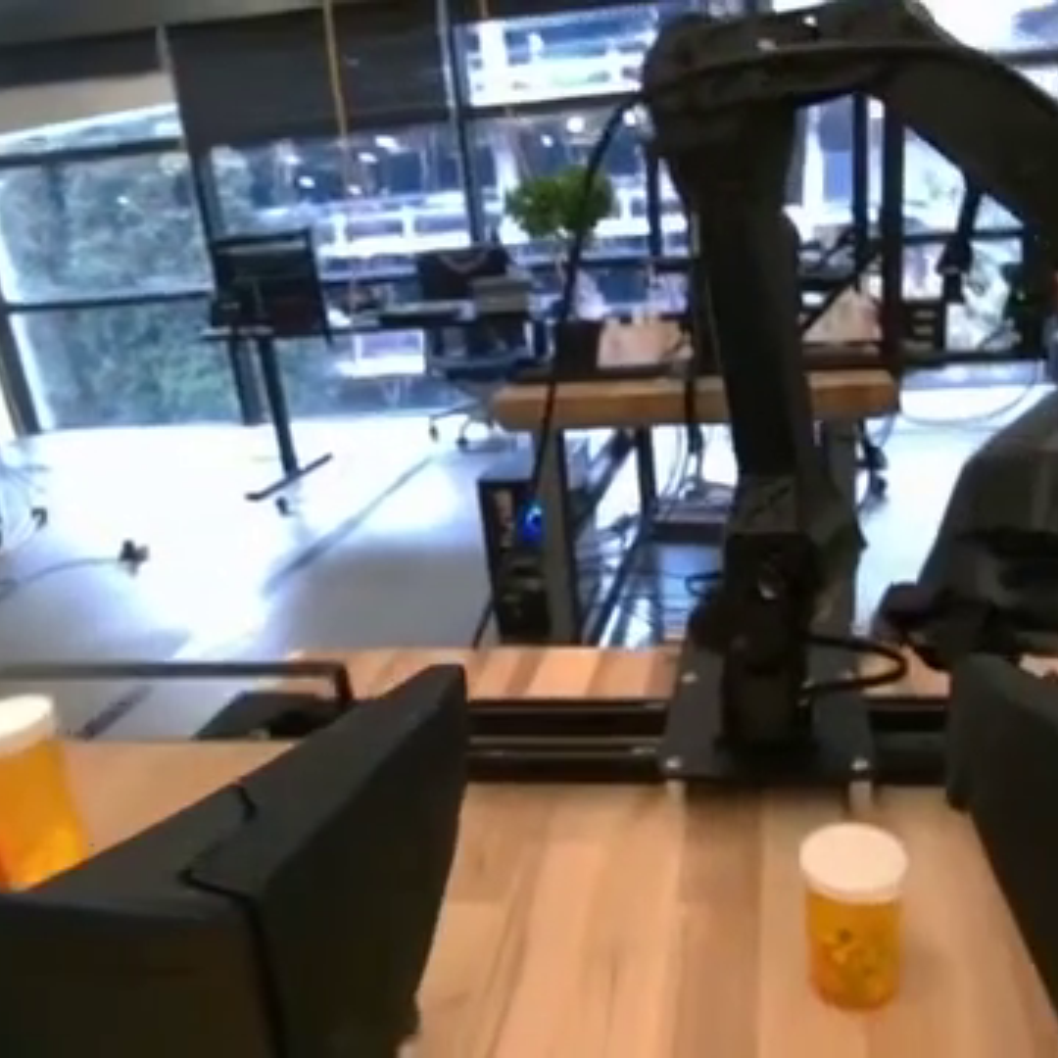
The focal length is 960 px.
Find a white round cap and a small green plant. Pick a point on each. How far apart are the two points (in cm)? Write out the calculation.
White round cap: at (856, 862), depth: about 40.5 cm
Small green plant: at (536, 207), depth: about 194.3 cm
Gap across the image: about 85.9 cm
Depth gap = 194.3 - 40.5 = 153.8 cm
Straight-line distance = sqrt(gap across the image^2 + depth gap^2) = sqrt(85.9^2 + 153.8^2) = 176.2 cm
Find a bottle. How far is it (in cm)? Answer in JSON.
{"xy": [27, 841], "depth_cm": 29.0}
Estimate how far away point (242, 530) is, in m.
3.750
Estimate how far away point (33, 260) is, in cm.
445.6
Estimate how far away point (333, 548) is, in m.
3.496
